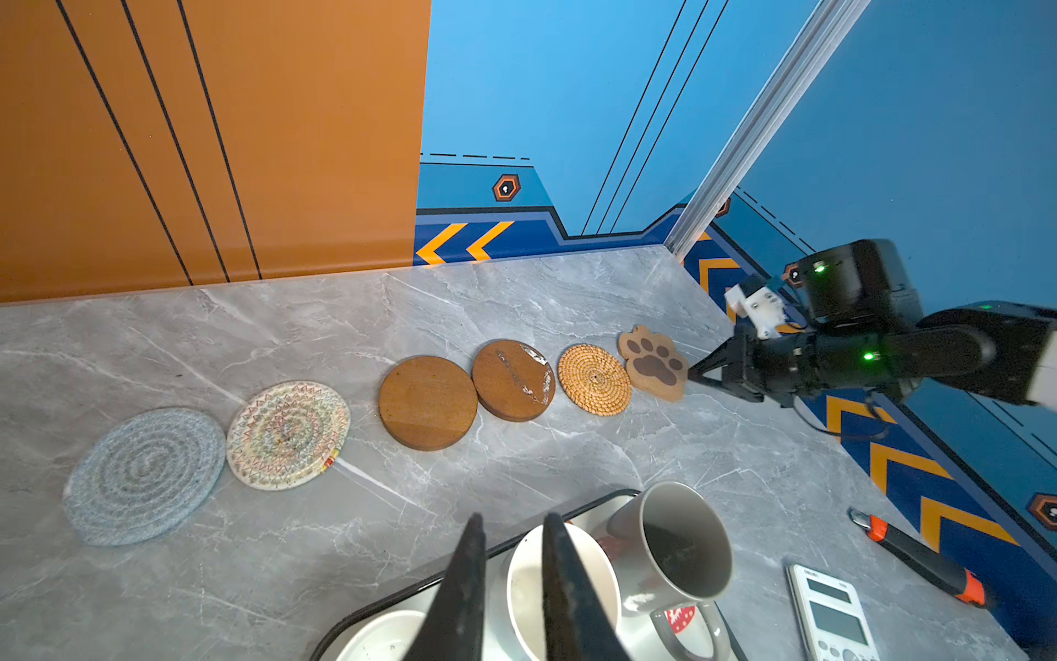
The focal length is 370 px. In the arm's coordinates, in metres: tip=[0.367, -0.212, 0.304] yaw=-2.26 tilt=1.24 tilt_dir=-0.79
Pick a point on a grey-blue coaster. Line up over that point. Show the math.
Grey-blue coaster: pixel (146, 475)
Where the gripper would land: (413, 652)
Offset right in the picture ≈ -0.241 m
Offset up in the picture ≈ 0.106 m
Picture right, in the arm's axes = (cos(yaw), sin(yaw)) = (cos(-2.26), sin(-2.26)) = (-0.636, -0.772)
Picture up, in the arm's axes = (-sin(yaw), cos(yaw)) = (0.772, -0.636)
Move = offset right * picture right + offset up * picture up = -0.241 * (-0.636, -0.772) + 0.106 * (0.772, -0.636) = (0.235, 0.119) m
New position = tip + move = (0.367, -0.212) + (0.235, 0.119) = (0.602, -0.093) m
Length of the move = sqrt(0.235^2 + 0.119^2) = 0.263 m
Lined up to begin with (within 0.02 m)? 0.263 >= 0.02, so no
